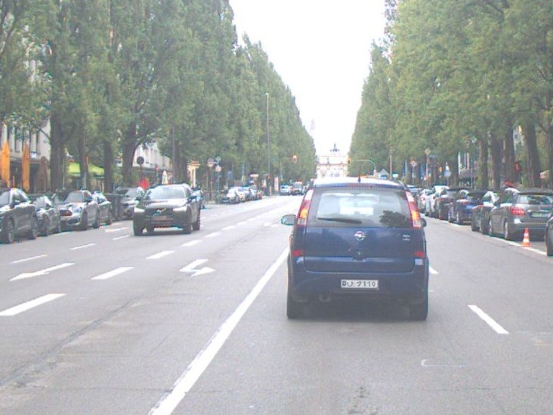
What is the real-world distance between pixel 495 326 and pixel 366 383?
14.5 ft

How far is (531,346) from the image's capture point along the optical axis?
11.8 metres

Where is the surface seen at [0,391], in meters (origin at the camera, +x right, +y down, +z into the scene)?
(-2.02, 1.28, 9.20)

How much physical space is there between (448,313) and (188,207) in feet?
90.0

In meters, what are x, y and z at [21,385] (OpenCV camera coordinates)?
(-1.96, 1.31, 9.63)

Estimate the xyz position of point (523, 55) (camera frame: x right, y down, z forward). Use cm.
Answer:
(1093, -641, 5332)

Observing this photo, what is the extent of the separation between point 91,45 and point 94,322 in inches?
2322

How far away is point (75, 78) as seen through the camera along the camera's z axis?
7029 cm

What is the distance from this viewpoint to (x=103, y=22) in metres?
71.6

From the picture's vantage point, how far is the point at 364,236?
44.2ft

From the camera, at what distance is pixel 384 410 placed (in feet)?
27.4

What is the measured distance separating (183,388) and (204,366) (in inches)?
44.4

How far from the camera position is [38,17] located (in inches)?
2201

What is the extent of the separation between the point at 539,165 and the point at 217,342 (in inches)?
2143

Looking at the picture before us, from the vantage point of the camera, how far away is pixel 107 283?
779 inches

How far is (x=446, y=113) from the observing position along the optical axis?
7359 centimetres

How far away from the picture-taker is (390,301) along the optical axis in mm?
14090
